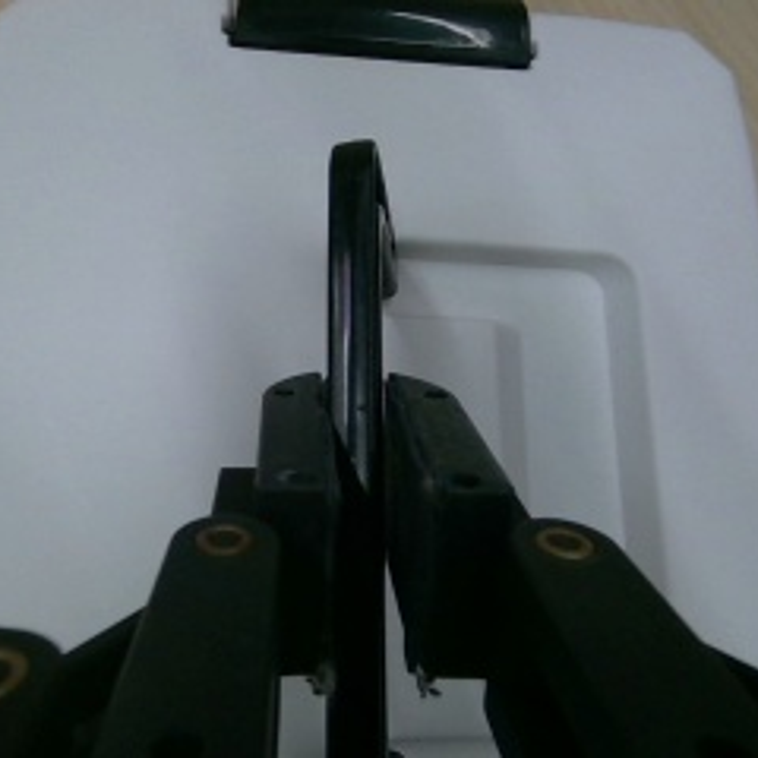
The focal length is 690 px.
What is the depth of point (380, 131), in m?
0.148
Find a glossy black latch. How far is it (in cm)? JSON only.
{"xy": [462, 33], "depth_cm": 15.4}
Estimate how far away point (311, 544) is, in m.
0.074
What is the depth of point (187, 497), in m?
0.128
